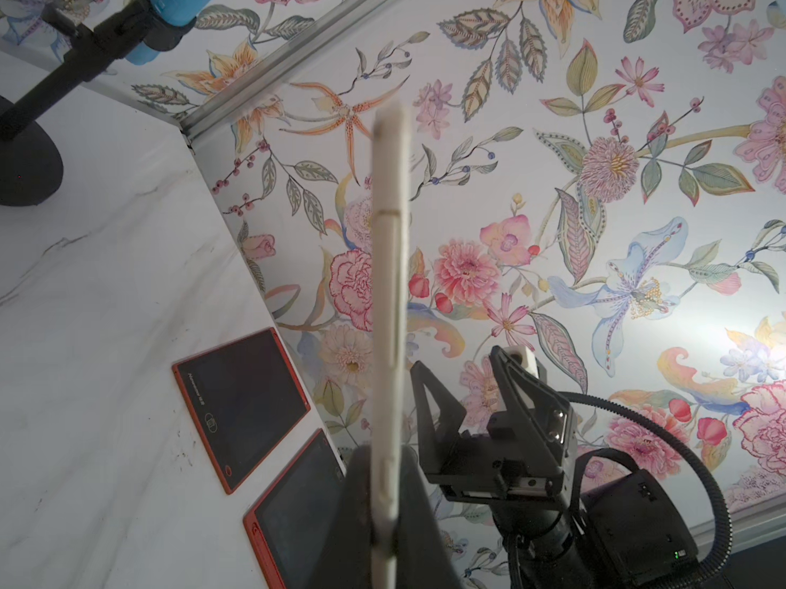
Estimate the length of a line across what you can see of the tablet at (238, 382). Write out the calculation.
Actual span ≈ 14.3 cm
Opposite edges: (223, 345), (268, 452)
Span in pixels = √((268 - 223)² + (452 - 345)²) = 116 px
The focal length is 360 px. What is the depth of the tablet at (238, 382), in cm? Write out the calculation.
Distance from the camera = focal length · actual span / span in pixels = 360 · 14.3 / 116 = 44.4 cm
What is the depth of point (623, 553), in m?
0.248
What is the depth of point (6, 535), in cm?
22.2
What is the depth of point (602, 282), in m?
0.618
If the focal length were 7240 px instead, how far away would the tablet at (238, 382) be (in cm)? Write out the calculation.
Distance from the camera = focal length · actual span / span in pixels = 7240 · 14.3 / 116 = 892.5 cm
